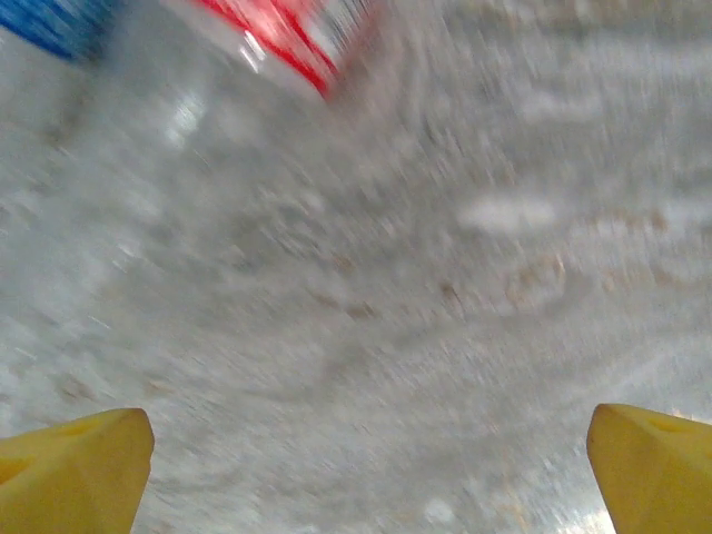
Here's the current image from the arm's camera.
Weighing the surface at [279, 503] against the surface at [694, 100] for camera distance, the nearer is the surface at [694, 100].
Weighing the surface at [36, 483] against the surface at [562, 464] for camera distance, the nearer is the surface at [36, 483].
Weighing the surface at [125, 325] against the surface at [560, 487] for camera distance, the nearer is the surface at [560, 487].
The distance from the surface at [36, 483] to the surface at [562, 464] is 156mm.
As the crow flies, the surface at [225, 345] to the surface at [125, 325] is 48mm.
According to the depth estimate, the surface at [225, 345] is 179mm from the camera.
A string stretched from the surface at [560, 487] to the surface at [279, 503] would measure 109mm.
